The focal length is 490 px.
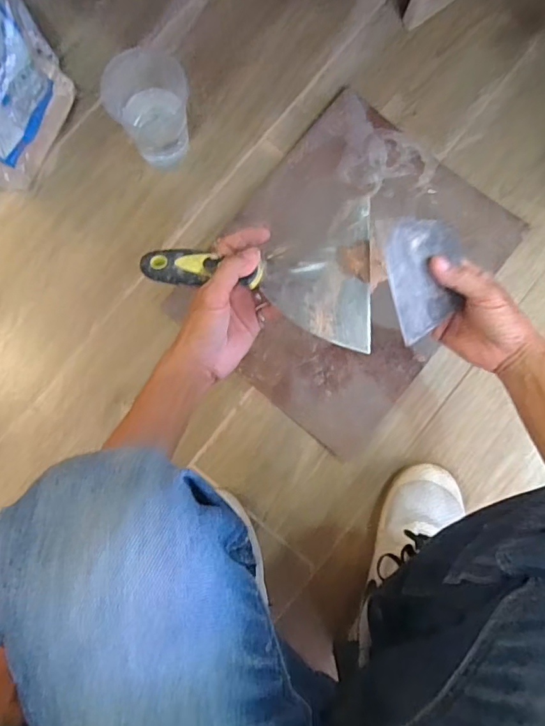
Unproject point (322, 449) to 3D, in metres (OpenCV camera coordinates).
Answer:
(0.063, 0.108, 0.609)

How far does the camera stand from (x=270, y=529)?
1.968 feet

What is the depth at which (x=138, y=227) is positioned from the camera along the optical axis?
0.638 meters

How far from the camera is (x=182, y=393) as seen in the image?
0.428 metres

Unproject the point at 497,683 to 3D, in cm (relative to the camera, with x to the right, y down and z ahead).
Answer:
(11.7, 16.7, 25.3)

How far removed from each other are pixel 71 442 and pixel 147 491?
1.448 feet

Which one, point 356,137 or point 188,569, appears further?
point 356,137

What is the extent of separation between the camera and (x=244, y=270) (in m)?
0.425

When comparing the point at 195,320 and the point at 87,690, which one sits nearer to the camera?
the point at 87,690

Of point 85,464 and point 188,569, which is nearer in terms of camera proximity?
point 188,569

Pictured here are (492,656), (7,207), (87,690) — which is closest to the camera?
(87,690)

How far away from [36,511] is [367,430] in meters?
0.459

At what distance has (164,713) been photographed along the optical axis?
20.9cm

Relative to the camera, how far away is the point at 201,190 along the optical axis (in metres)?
0.650

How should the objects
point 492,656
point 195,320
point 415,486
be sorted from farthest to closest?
point 415,486 > point 195,320 > point 492,656

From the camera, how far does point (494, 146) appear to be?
26.22 inches

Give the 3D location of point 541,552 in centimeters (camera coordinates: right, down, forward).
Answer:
(13.2, 9.3, 23.8)

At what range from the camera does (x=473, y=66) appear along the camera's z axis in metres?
0.669

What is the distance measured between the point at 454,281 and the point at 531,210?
317mm

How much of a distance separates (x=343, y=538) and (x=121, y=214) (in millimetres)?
507

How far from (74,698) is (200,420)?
421 millimetres

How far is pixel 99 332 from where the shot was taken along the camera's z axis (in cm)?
62.5

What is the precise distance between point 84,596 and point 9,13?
2.105 feet
